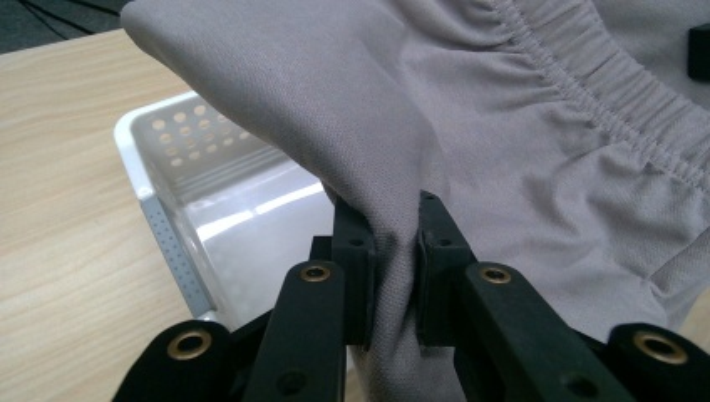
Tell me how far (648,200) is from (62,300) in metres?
0.356

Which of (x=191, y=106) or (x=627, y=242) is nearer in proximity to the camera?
(x=627, y=242)

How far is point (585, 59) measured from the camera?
0.559 ft

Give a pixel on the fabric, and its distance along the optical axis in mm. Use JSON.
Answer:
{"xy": [394, 277], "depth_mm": 89}

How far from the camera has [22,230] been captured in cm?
27.2

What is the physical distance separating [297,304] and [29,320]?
0.943 ft

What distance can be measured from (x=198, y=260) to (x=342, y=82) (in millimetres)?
200

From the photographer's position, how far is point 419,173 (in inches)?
4.76

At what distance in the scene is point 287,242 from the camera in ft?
0.992

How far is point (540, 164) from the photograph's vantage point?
16.7 centimetres

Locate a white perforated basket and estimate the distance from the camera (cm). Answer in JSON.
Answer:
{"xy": [180, 168], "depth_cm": 29.5}

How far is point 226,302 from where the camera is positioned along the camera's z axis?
273 millimetres

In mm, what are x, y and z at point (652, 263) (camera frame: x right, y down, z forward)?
(122, 26, 148)

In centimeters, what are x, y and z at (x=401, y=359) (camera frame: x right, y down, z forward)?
(1.1, 3.7, 8.4)

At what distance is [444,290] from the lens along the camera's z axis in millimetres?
81

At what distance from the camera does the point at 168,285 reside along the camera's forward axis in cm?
27.2

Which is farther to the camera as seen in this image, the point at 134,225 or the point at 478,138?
the point at 134,225

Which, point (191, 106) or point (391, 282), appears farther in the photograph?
point (191, 106)

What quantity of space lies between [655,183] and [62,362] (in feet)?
1.172
